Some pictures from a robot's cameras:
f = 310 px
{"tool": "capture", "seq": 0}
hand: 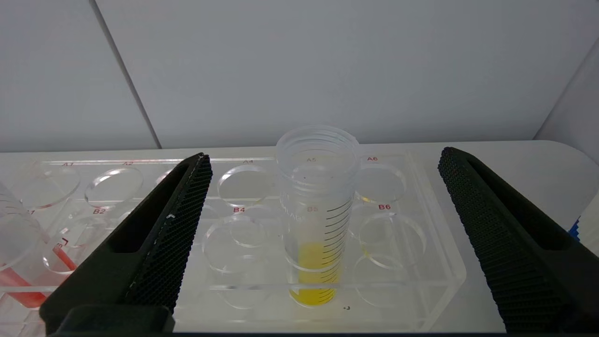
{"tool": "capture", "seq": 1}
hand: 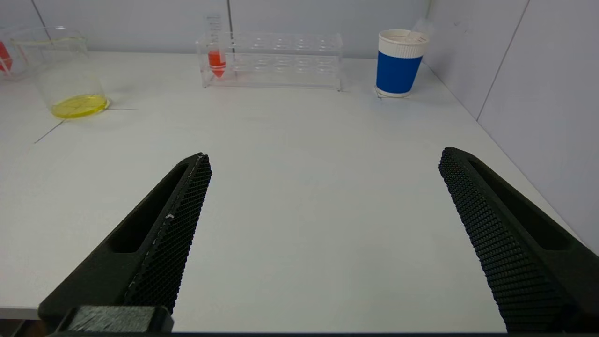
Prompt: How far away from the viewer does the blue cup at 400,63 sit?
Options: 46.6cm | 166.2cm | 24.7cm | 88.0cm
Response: 46.6cm

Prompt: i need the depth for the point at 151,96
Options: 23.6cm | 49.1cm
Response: 49.1cm

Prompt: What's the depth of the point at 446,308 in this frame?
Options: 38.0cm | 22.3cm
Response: 22.3cm

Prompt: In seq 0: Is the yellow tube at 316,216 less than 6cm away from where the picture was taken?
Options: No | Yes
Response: No

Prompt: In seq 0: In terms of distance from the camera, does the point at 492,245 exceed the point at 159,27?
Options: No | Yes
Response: No

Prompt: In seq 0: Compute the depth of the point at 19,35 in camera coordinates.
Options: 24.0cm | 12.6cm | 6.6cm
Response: 24.0cm

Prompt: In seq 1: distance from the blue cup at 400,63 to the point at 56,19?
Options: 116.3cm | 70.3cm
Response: 70.3cm

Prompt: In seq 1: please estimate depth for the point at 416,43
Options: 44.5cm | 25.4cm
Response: 44.5cm

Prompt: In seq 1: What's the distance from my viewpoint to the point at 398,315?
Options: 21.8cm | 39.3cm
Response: 21.8cm

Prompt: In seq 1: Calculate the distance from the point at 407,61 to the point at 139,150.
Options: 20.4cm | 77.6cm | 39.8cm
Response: 39.8cm

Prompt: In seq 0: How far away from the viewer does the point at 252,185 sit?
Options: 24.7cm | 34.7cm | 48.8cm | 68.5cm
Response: 24.7cm

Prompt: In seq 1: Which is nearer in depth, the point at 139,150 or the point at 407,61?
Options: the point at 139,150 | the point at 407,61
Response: the point at 139,150

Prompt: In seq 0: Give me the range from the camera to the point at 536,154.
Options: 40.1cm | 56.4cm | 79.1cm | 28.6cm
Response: 28.6cm

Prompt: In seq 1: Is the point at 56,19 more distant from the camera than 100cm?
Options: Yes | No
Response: No

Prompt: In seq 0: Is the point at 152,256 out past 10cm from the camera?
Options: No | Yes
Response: No

